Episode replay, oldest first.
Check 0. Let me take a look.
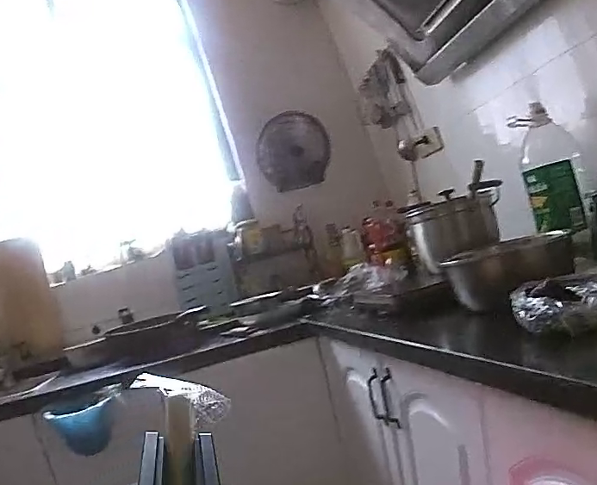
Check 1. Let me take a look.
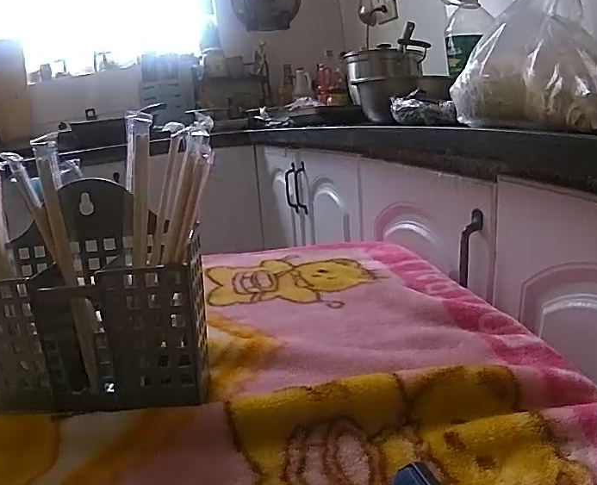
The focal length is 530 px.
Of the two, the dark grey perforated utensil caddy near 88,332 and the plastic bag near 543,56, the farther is the plastic bag.
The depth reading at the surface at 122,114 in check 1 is 2.05 m.
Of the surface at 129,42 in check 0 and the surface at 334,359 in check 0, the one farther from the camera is the surface at 129,42 in check 0.
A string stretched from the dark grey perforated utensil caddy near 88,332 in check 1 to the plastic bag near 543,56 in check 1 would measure 0.57 m.
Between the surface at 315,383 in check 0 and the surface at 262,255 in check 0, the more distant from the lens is the surface at 262,255 in check 0.
